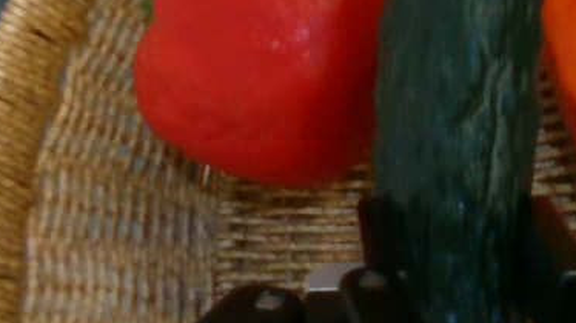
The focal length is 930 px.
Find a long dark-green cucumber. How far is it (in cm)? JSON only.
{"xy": [472, 28], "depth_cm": 16.3}
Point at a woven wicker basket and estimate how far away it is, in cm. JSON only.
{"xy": [25, 185], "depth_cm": 25.8}
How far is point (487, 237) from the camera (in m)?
0.166
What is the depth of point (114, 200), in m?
0.281
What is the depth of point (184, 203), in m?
0.291
